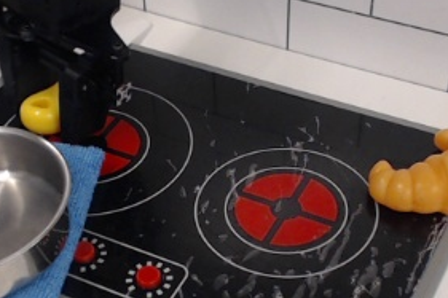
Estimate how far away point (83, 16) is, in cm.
48.8
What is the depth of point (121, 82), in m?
0.479
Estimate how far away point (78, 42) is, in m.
0.474
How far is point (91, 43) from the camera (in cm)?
47.0
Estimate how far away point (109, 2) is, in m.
0.497
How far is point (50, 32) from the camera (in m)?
0.481
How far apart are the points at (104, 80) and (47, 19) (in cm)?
4.1
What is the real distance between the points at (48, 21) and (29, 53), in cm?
3.9
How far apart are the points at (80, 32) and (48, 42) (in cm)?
3.4
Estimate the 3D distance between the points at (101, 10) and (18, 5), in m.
0.043
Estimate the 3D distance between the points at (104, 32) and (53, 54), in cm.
3.5
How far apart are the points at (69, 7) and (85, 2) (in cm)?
1.1
